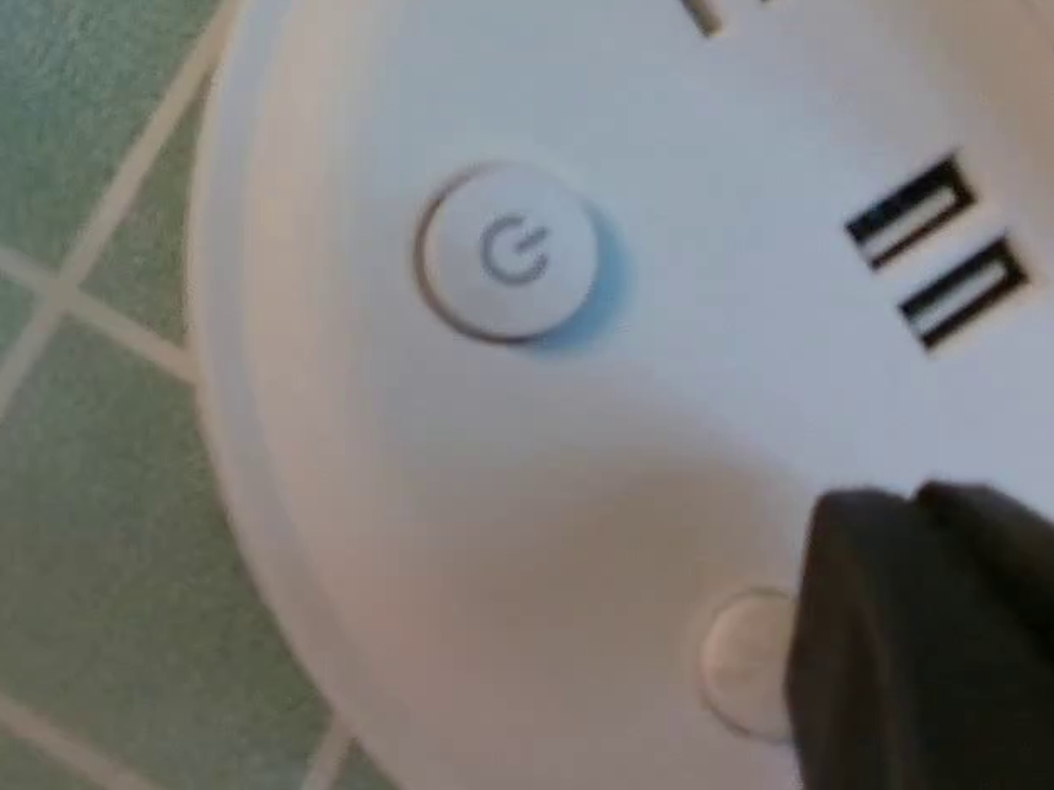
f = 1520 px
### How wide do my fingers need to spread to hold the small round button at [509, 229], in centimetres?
1.5cm.

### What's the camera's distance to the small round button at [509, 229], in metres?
0.130m.

